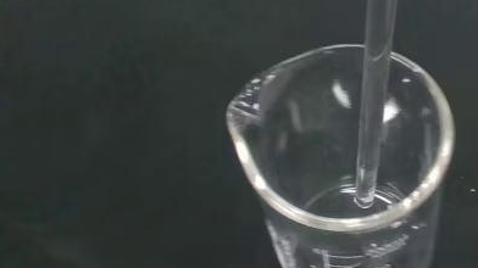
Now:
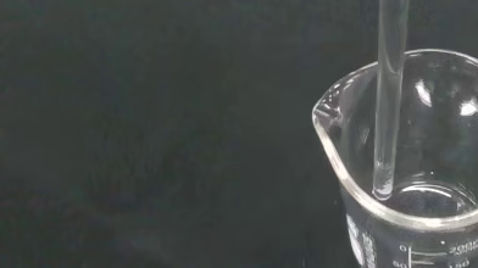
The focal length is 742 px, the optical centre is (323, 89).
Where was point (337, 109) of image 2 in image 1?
[255, 106]
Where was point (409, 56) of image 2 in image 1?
[324, 53]
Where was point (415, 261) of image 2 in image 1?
[333, 265]
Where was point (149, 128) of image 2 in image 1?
[76, 131]
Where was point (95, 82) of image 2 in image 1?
[22, 84]
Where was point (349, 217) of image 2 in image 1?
[268, 221]
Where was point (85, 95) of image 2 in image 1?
[11, 98]
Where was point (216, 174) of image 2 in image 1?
[144, 179]
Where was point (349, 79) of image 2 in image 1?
[269, 74]
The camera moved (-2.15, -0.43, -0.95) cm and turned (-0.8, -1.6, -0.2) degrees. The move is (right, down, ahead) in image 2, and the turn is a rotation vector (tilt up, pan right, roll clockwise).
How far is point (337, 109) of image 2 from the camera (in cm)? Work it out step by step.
Match in image 1: (255, 106)
Lens distortion: small
Without the rotation = (255, 106) rotated by (0.8, 1.6, 0.2) degrees = (276, 95)
Shift in x = 276 − 337 = -61 px
Pixels from centre = 276 − 323 = -47 px
Depth = (focal length × move right − pixels from centre × move ahead) / shift = (742 × (-2.15) − (-47) × (-0.95)) / (-61) = (-1595.3 − 44.65) / (-61) = -1639.95 / (-61) = 26.9 cm
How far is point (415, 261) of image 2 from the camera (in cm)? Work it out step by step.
Match in image 1: (333, 265)
Lens distortion: small
Without the rotation = (333, 265) rotated by (0.8, 1.6, 0.2) degrees = (353, 254)
Shift in x = 353 − 415 = -62 px
Pixels from centre = 353 − 323 = 30 px
Depth = (focal length × move right − pixels from centre × move ahead) / shift = (742 × (-2.15) − 30 × (-0.95)) / (-62) = (-1595.3 − (-28.5)) / (-62) = -1566.8 / (-62) = 25.3 cm
